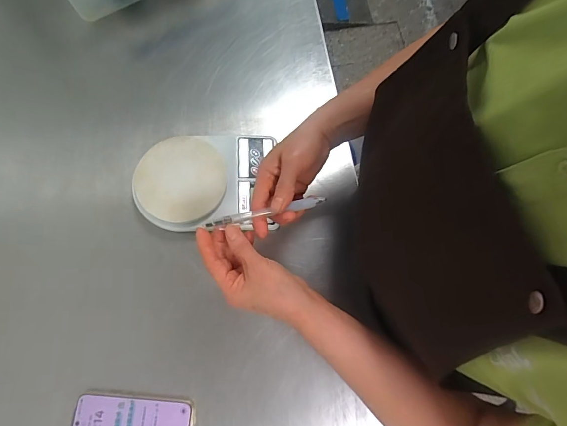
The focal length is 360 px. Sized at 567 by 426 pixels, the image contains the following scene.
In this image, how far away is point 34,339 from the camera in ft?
2.682

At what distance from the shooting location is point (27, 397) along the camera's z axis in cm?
77.7

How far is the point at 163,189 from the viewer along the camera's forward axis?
52.4 centimetres

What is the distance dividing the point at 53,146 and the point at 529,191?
3.433ft

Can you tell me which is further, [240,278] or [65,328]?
[65,328]

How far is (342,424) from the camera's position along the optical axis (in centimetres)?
47.6

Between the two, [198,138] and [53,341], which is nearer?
[198,138]

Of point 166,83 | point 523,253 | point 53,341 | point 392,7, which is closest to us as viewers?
point 523,253

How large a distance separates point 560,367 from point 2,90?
111.6cm

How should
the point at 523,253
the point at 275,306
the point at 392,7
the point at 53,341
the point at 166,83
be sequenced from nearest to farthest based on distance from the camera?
the point at 523,253 < the point at 275,306 < the point at 166,83 < the point at 53,341 < the point at 392,7

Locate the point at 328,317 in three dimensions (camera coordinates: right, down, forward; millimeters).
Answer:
(44, 104, 360)

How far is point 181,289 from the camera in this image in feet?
1.745

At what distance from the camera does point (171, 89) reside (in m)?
0.628

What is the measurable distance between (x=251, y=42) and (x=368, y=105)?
0.331m

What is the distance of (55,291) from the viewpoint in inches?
33.55

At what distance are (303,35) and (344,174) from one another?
28.0 centimetres

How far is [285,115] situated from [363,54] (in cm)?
112.6

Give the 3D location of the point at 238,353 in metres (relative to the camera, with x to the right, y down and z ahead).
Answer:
(-0.065, 0.197, 0.500)

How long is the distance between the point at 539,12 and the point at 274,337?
0.441 m

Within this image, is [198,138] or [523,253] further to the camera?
[198,138]

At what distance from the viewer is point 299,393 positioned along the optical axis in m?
0.489

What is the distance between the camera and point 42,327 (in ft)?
2.743

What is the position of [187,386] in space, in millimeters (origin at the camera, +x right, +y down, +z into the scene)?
(-133, 238, 486)
